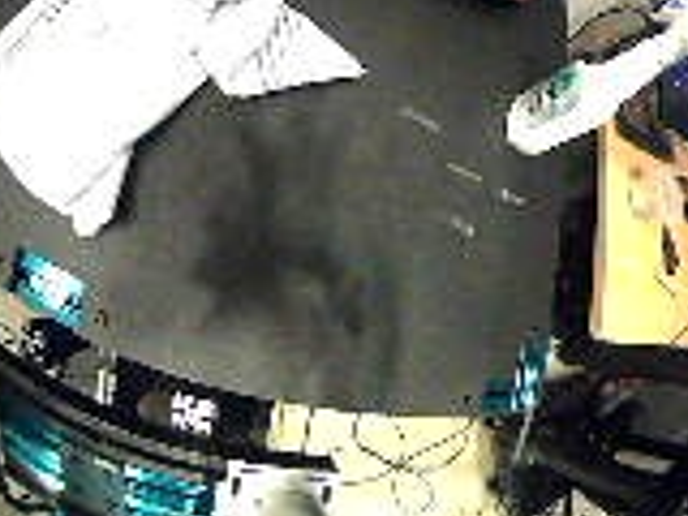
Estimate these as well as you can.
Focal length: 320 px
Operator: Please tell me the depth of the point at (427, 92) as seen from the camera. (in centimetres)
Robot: approx. 35.0 centimetres
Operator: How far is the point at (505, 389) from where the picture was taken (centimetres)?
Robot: approx. 35.5 centimetres
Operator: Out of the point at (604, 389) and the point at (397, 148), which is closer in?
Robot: the point at (397, 148)
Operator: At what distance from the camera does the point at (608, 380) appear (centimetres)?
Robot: approx. 115.5 centimetres
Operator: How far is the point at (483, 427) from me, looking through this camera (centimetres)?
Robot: approx. 124.2 centimetres
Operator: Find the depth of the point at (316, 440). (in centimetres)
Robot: approx. 111.1 centimetres
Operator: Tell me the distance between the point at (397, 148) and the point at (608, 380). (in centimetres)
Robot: approx. 159.8 centimetres
